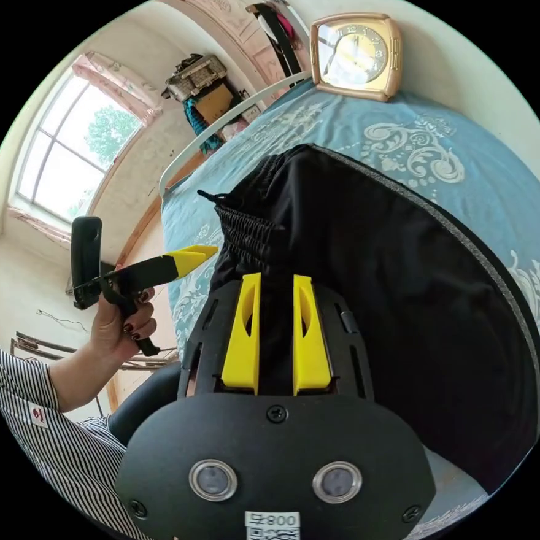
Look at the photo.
Looking at this photo, what's the depth of point 227,406? Tell me briefly.
=> The distance from the camera to point 227,406 is 1.7 inches.
What distance is point 141,229 from the camera at? Tell me briefly.
=> Point 141,229 has a depth from the camera of 99.8 inches.
What's the z-distance of point 396,204 from the camera? Tell me briefly.
=> The distance from the camera to point 396,204 is 7.1 inches.
Work out how far point 209,369 is from the camera's viewpoint. Tell me briefly.
=> Point 209,369 sits 2.4 inches from the camera.
